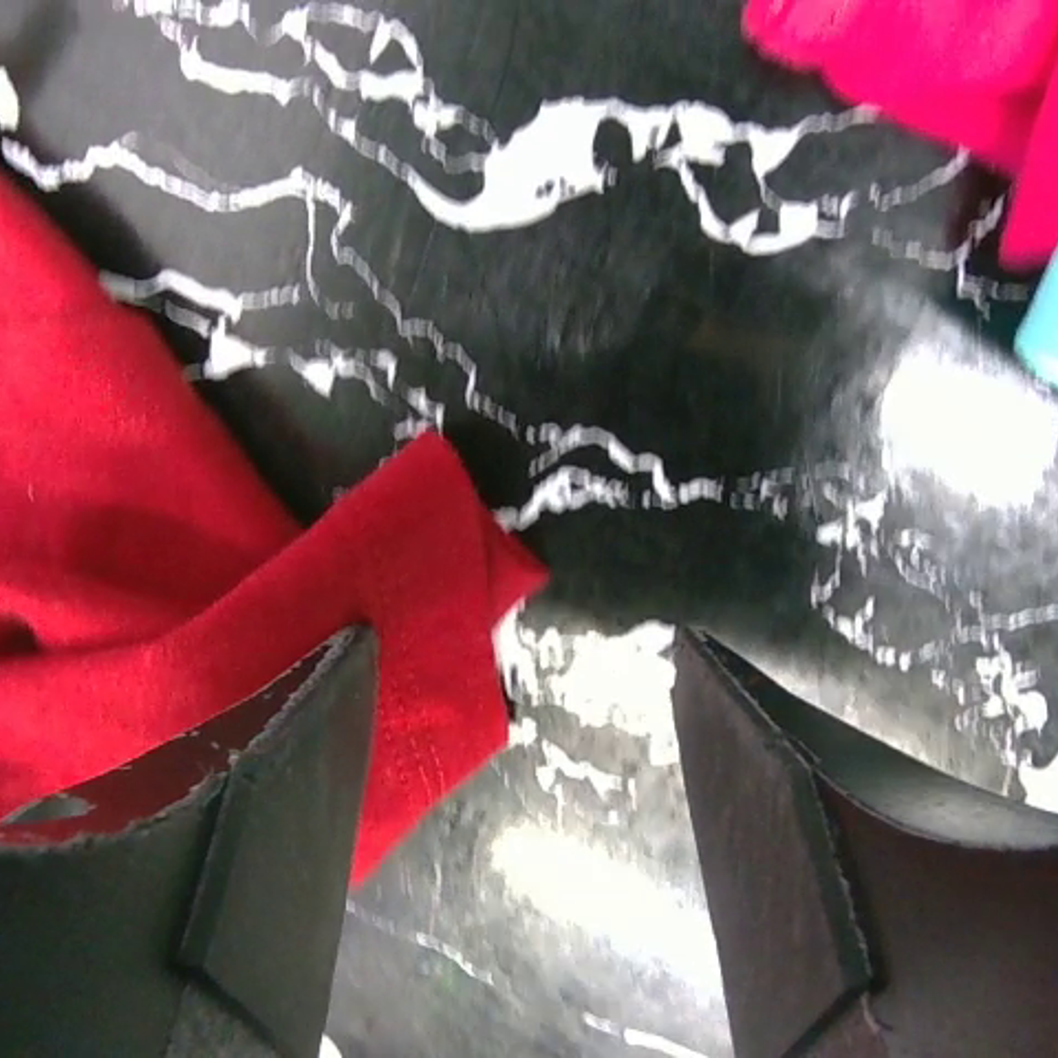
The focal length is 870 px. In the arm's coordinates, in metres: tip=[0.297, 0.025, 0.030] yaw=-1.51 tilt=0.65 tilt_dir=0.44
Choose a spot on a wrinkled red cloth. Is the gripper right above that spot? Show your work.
Wrinkled red cloth: at (65, 574)
Where the gripper would land: (551, 610)
Error right in the image ≈ -0.086 m
Error up in the image ≈ 0.010 m
Image right, in the arm's axes = (cos(yaw), sin(yaw)) = (cos(-1.51), sin(-1.51)) = (0.061, -0.998)
Image up, in the arm's axes = (-sin(yaw), cos(yaw)) = (0.998, 0.061)
Move = error right * image right + error up * image up = -0.086 * (0.061, -0.998) + 0.010 * (0.998, 0.061) = (0.005, 0.086) m
New position = tip + move = (0.297, 0.025) + (0.005, 0.086) = (0.302, 0.111) m
Length of the move = sqrt(0.005^2 + 0.086^2) = 0.086 m
Lined up (within 0.02 m)? 0.086 >= 0.02, so no
